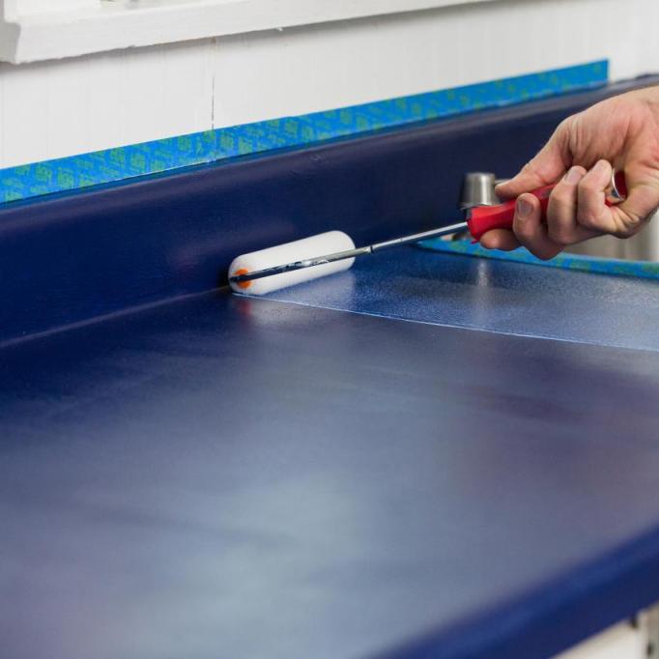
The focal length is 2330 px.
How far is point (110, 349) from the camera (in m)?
1.70
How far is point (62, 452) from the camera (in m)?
1.49
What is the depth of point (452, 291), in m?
1.84
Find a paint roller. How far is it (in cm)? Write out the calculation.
Position in the image: (343, 246)
Opposite edges: (231, 279), (619, 175)
Apparent size = √((619 - 231)² + (279 - 175)²) = 402 px
True size ≈ 31.9 cm
Distance from the camera = focal length · true size / apparent size = 2330 · 31.9 / 402 = 184.9 cm
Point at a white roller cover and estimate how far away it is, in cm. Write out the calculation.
Position in the image: (289, 257)
Opposite edges: (228, 276), (354, 244)
Apparent size = √((354 - 228)² + (276 - 244)²) = 130 px
True size ≈ 10.3 cm
Distance from the camera = focal length · true size / apparent size = 2330 · 10.3 / 130 = 184.6 cm
